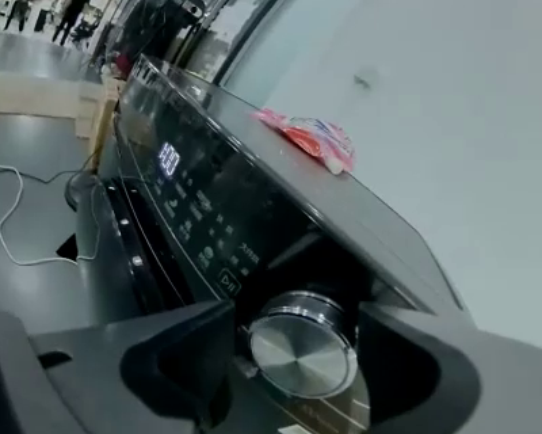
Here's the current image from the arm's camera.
Let me check the distance from the surface at (450,185) to the surface at (480,156). Reply in plain English.
=> 167 millimetres
Is a lit display in the frame? True or false?
=> True.
